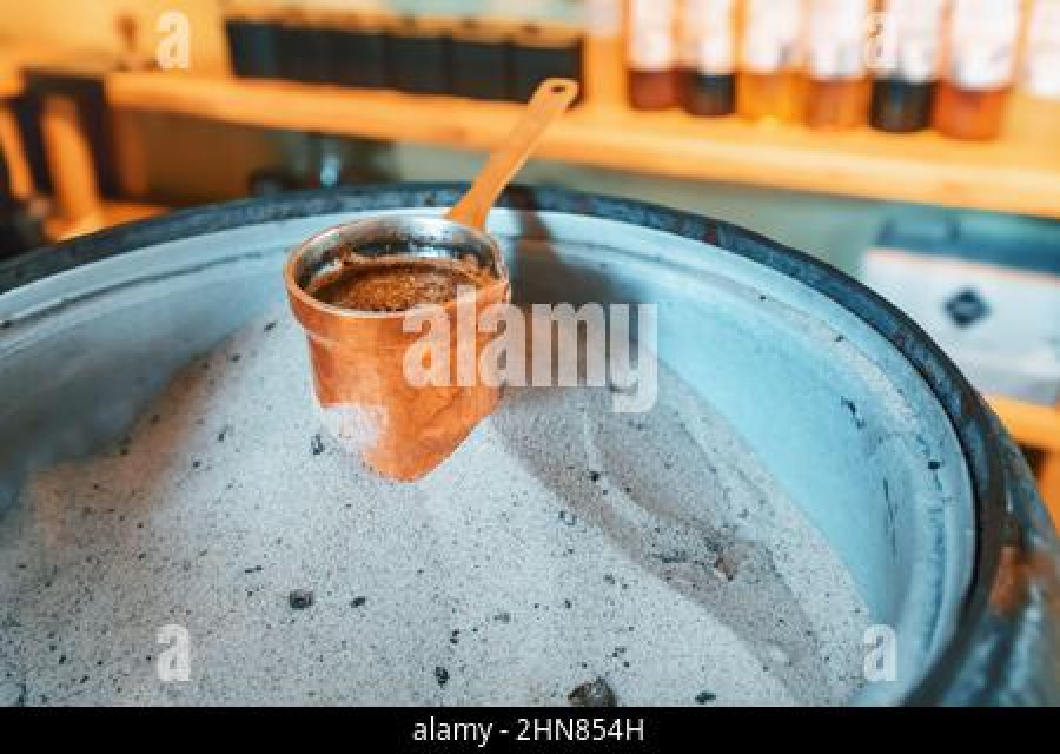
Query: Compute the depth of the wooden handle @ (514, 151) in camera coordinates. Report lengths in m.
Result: about 0.626 m
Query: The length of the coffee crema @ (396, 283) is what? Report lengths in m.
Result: about 0.063 m
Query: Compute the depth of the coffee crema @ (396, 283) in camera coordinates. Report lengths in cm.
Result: about 59.4 cm
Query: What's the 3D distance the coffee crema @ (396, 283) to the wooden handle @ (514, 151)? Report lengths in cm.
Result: about 7.1 cm
